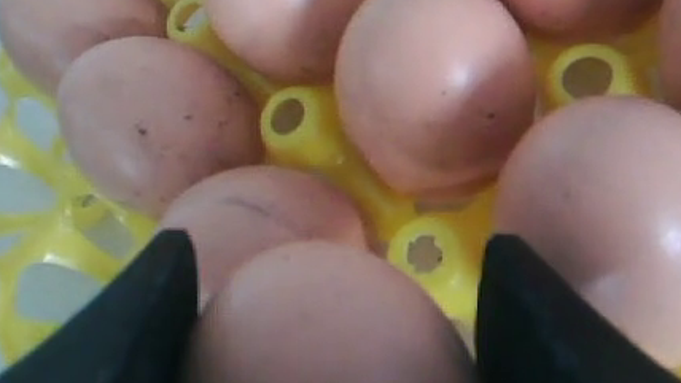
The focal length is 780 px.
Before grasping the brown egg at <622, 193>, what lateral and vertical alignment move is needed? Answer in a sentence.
The sideways and vertical offset from the gripper's axis to the brown egg at <622, 193> is 0.045m to the right and 0.011m up.

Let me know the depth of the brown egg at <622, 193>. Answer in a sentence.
Looking through the camera, the brown egg at <622, 193> is about 0.125m away.

